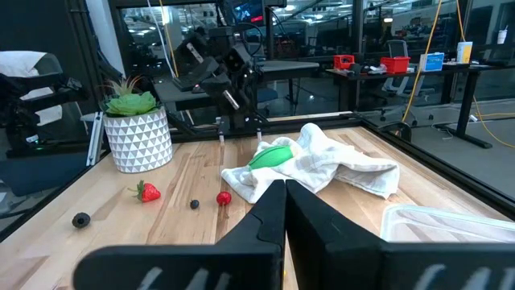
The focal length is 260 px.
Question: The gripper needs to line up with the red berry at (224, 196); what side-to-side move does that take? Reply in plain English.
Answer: Just about 0.074 m left.

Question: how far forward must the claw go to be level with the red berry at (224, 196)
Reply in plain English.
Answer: Something like 0.281 m.

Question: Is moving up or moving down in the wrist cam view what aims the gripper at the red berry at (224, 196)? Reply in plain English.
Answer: Down, in the image.

